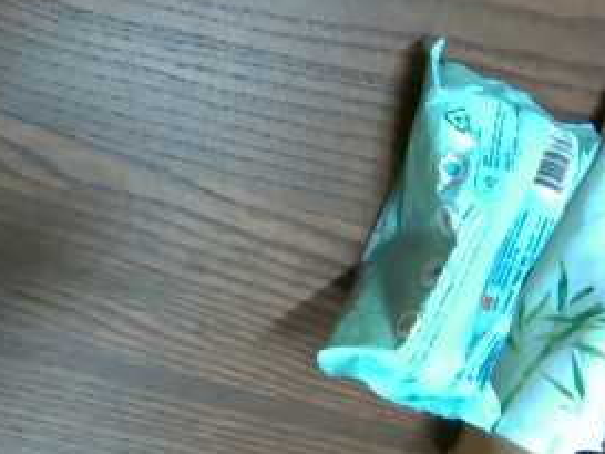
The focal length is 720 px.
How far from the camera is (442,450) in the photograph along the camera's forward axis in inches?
12.63

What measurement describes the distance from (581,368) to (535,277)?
0.04 metres

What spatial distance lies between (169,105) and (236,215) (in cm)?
4.7

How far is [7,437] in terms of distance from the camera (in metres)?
0.24

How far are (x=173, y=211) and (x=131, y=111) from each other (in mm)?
38

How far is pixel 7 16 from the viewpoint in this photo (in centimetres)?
21.4

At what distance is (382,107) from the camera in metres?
0.27

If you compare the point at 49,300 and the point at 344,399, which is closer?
the point at 49,300

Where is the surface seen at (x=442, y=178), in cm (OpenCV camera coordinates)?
(4.6, -1.6, 25.8)

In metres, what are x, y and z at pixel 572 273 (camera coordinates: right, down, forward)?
(0.098, 0.017, 0.289)

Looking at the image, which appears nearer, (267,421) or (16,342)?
(16,342)

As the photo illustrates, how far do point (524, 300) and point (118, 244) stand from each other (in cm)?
15.3

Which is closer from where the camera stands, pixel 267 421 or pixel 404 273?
pixel 404 273

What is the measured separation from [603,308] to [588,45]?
4.03 inches

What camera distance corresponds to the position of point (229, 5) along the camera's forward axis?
24.3 cm

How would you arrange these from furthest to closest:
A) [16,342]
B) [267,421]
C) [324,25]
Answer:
[267,421] > [324,25] > [16,342]

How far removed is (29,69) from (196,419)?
5.58 inches

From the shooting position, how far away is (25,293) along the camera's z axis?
0.768 feet

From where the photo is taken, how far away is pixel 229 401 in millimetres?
275

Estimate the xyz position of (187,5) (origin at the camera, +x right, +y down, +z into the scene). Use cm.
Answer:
(-3.8, -7.4, 23.7)

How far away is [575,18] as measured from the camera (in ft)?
0.98

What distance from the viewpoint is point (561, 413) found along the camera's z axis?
28.7cm

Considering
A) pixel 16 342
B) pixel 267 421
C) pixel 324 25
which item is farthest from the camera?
pixel 267 421
